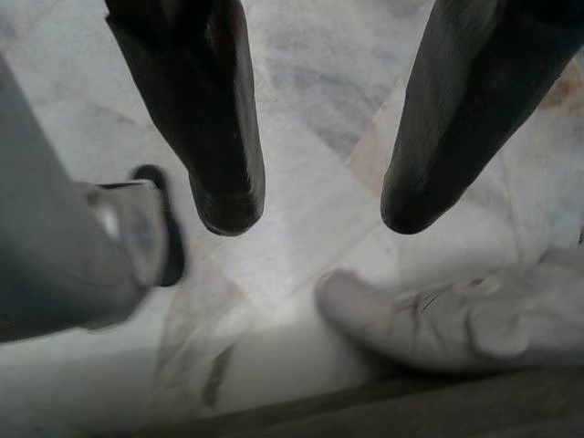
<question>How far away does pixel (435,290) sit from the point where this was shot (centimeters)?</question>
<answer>From where the picture was taken, pixel (435,290) is about 51.8 cm away.</answer>
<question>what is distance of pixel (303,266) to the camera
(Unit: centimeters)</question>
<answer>The estimated depth of pixel (303,266) from the camera is 62.9 cm.</answer>
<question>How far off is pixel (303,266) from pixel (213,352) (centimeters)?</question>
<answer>As the crow flies, pixel (213,352) to pixel (303,266) is 20.5 cm.</answer>
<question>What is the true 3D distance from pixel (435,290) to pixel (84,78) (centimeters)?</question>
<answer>Pixel (435,290) and pixel (84,78) are 64.8 cm apart.</answer>
